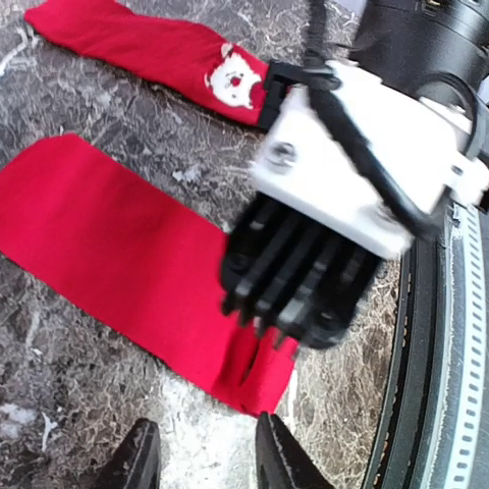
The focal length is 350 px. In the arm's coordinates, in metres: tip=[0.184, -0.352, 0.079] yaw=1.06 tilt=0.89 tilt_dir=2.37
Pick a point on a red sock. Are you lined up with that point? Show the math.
Red sock: at (130, 255)
Spot straight below the gripper: (161, 416)
Gap right in the image: about -0.019 m
Gap up in the image: about 0.079 m
Image right, in the arm's axes = (cos(yaw), sin(yaw)) = (cos(1.06), sin(1.06)) = (0.489, 0.872)
Image up, in the arm's axes = (-sin(yaw), cos(yaw)) = (-0.872, 0.489)
Move = gap right * image right + gap up * image up = -0.019 * (0.489, 0.872) + 0.079 * (-0.872, 0.489) = (-0.078, 0.022) m
Target = tip + move = (0.184, -0.352) + (-0.078, 0.022) = (0.106, -0.330) m
Length of the move = sqrt((-0.078)^2 + 0.022^2) = 0.081 m
Lined up (within 0.02 m)? 0.081 >= 0.02, so no
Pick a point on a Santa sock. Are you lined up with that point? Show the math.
Santa sock: at (180, 55)
Spot straight below the gripper: (161, 416)
Gap right in the image: about 0.001 m
Gap up in the image: about 0.238 m
Image right, in the arm's axes = (cos(yaw), sin(yaw)) = (cos(1.06), sin(1.06)) = (0.489, 0.872)
Image up, in the arm's axes = (-sin(yaw), cos(yaw)) = (-0.872, 0.489)
Move = gap right * image right + gap up * image up = 0.001 * (0.489, 0.872) + 0.238 * (-0.872, 0.489) = (-0.207, 0.117) m
Target = tip + move = (0.184, -0.352) + (-0.207, 0.117) = (-0.023, -0.235) m
Length of the move = sqrt((-0.207)^2 + 0.117^2) = 0.238 m
Lined up (within 0.02 m)? 0.238 >= 0.02, so no
